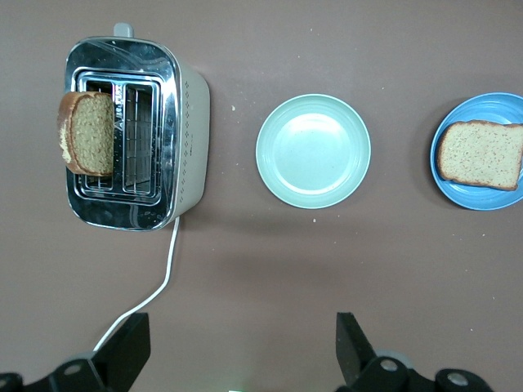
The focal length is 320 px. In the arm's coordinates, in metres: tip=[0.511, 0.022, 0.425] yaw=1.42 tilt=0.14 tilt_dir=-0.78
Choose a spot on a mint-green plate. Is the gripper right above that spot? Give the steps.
Mint-green plate: pixel (313, 146)
Where the gripper would land: (277, 187)
Gap right in the image: about 0.065 m
Gap up in the image: about 0.073 m
Image right, in the arm's axes = (cos(yaw), sin(yaw)) = (cos(1.42), sin(1.42)) = (0.150, 0.989)
Image up, in the arm's axes = (-sin(yaw), cos(yaw)) = (-0.989, 0.150)
Move = gap right * image right + gap up * image up = 0.065 * (0.150, 0.989) + 0.073 * (-0.989, 0.150) = (-0.062, 0.075) m
New position = tip + move = (0.511, 0.022) + (-0.062, 0.075) = (0.449, 0.097) m
Length of the move = sqrt((-0.062)^2 + 0.075^2) = 0.097 m
Lined up (within 0.02 m)? 0.097 >= 0.02, so no
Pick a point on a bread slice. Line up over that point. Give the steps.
Bread slice: pixel (86, 113)
Where the gripper would land: (277, 187)
Gap right in the image: about -0.223 m
Gap up in the image: about 0.125 m
Image right, in the arm's axes = (cos(yaw), sin(yaw)) = (cos(1.42), sin(1.42)) = (0.150, 0.989)
Image up, in the arm's axes = (-sin(yaw), cos(yaw)) = (-0.989, 0.150)
Move = gap right * image right + gap up * image up = -0.223 * (0.150, 0.989) + 0.125 * (-0.989, 0.150) = (-0.157, -0.202) m
New position = tip + move = (0.511, 0.022) + (-0.157, -0.202) = (0.354, -0.180) m
Length of the move = sqrt((-0.157)^2 + (-0.202)^2) = 0.256 m
Lined up already (within 0.02 m)? 0.256 >= 0.02, so no
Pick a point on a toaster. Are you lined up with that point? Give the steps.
Toaster: pixel (160, 95)
Where the gripper would land: (277, 187)
Gap right in the image: about -0.137 m
Gap up in the image: about 0.145 m
Image right, in the arm's axes = (cos(yaw), sin(yaw)) = (cos(1.42), sin(1.42)) = (0.150, 0.989)
Image up, in the arm's axes = (-sin(yaw), cos(yaw)) = (-0.989, 0.150)
Move = gap right * image right + gap up * image up = -0.137 * (0.150, 0.989) + 0.145 * (-0.989, 0.150) = (-0.164, -0.114) m
New position = tip + move = (0.511, 0.022) + (-0.164, -0.114) = (0.347, -0.092) m
Length of the move = sqrt((-0.164)^2 + (-0.114)^2) = 0.200 m
Lined up (within 0.02 m)? 0.200 >= 0.02, so no
